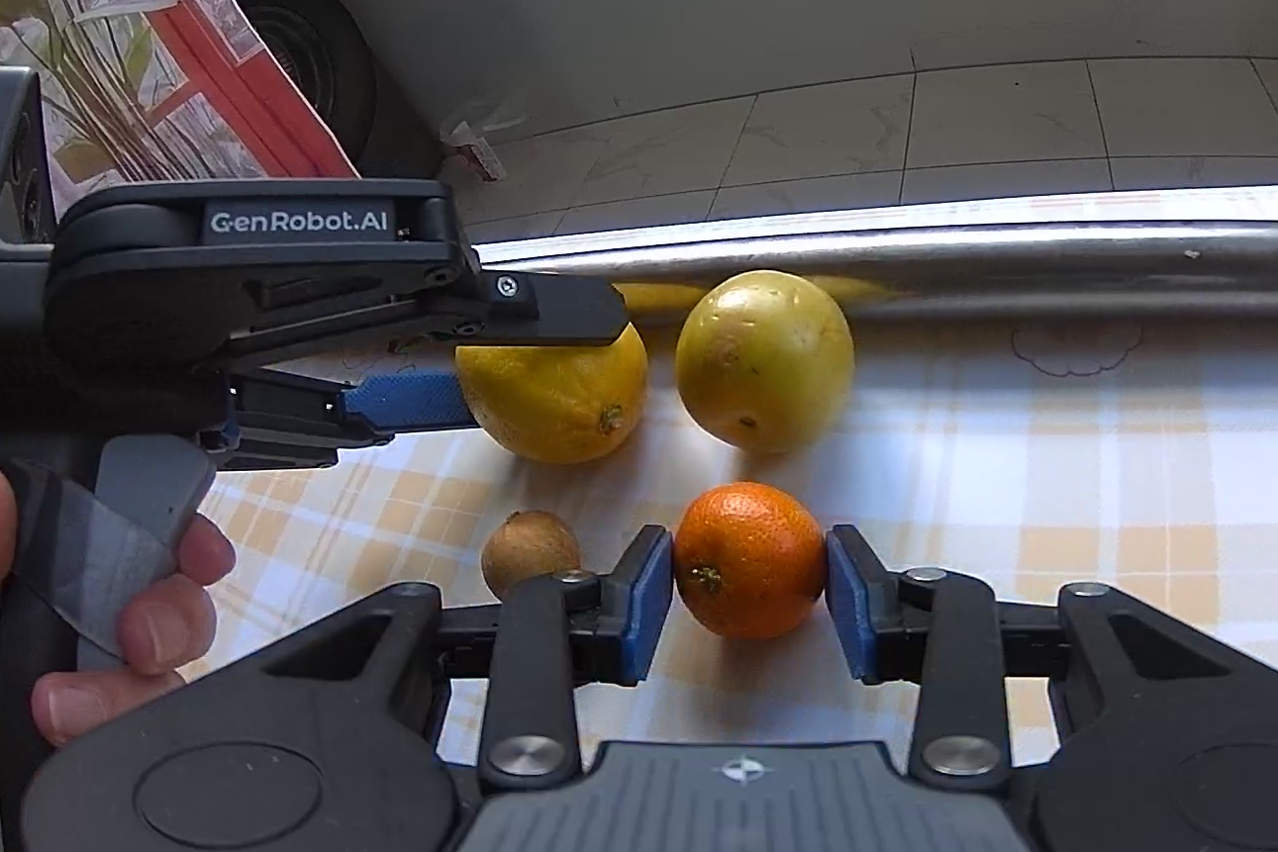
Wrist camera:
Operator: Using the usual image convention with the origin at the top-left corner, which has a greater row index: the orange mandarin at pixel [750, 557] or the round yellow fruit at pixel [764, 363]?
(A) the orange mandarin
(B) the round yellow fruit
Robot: (A) the orange mandarin
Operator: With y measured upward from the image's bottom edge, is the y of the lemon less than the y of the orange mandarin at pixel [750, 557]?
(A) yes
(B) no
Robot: (B) no
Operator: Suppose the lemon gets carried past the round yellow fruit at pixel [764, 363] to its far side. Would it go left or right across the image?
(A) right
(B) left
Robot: (A) right
